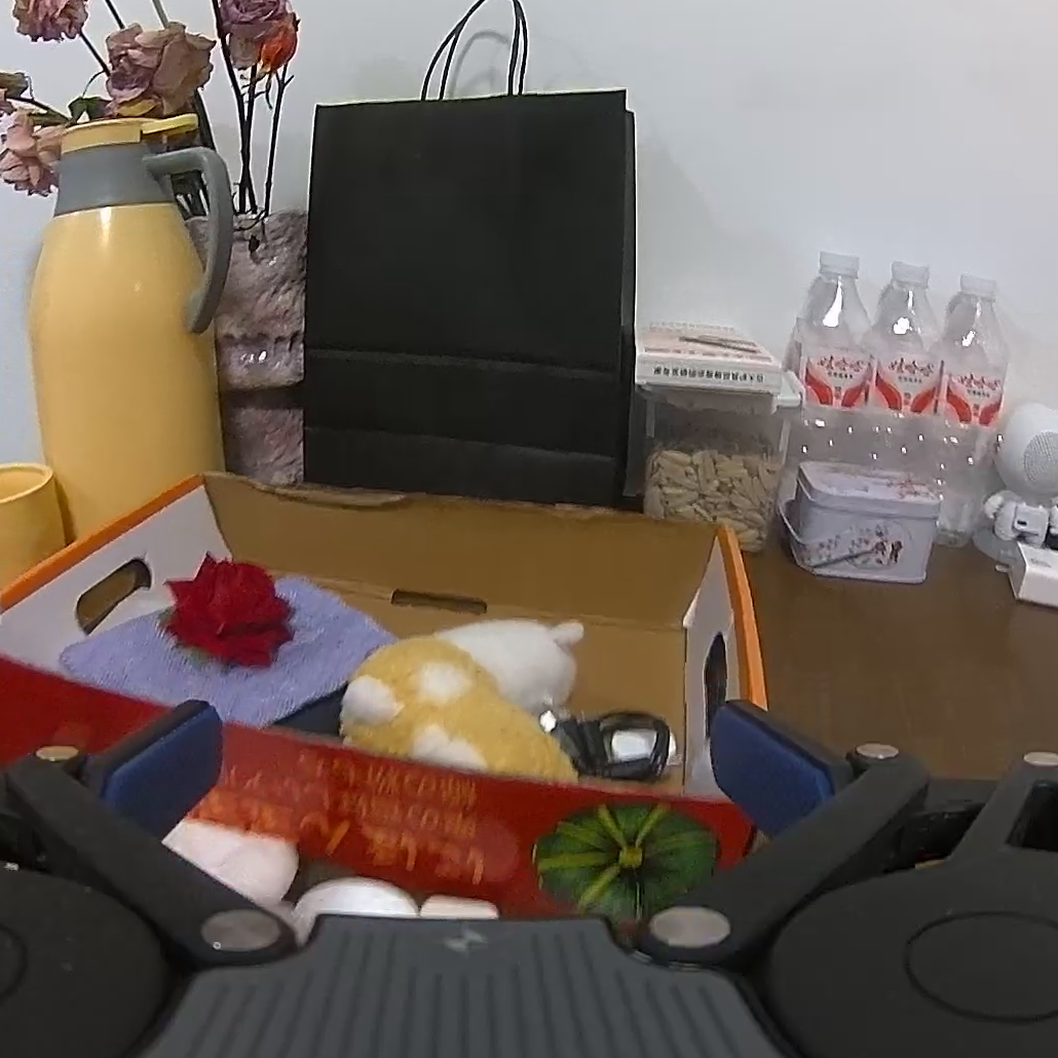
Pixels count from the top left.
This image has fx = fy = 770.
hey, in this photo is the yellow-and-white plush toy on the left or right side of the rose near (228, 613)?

right

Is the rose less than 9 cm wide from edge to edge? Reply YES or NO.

YES

